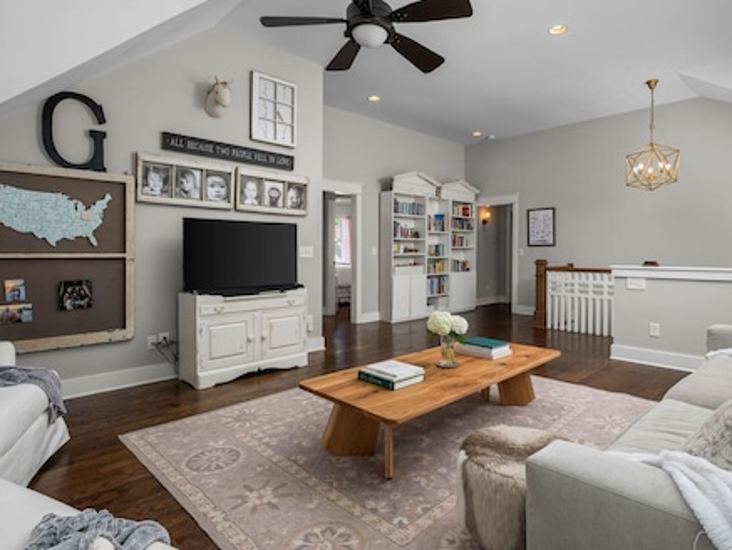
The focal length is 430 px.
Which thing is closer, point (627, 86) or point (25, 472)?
point (25, 472)

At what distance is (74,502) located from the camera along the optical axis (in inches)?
80.9

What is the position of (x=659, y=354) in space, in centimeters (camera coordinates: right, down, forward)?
(282, 75, 387)

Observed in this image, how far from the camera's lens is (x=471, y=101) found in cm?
549

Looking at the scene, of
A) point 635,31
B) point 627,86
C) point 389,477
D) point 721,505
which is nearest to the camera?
point 721,505

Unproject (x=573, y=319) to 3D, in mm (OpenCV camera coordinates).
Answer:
(2818, 584, 5519)

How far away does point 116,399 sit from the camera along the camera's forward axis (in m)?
3.36

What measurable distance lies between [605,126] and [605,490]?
21.5 feet

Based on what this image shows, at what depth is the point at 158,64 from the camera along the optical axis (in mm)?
3629

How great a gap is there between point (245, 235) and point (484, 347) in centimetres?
231

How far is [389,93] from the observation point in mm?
5306

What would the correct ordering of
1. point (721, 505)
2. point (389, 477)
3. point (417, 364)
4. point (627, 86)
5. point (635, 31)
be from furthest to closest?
1. point (627, 86)
2. point (635, 31)
3. point (417, 364)
4. point (389, 477)
5. point (721, 505)

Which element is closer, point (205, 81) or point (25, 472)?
point (25, 472)

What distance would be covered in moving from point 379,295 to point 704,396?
499cm

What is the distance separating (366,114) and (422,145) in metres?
1.34

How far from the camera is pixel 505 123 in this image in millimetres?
6409

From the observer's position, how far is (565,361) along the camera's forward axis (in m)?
4.09

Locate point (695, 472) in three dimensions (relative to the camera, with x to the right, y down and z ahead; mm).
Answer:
(733, 433, 904)

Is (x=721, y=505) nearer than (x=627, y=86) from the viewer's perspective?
Yes

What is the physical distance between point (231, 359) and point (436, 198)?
4.55 m

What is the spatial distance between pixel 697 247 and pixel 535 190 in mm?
2489

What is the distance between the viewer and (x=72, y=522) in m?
1.00

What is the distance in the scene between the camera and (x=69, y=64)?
2444mm
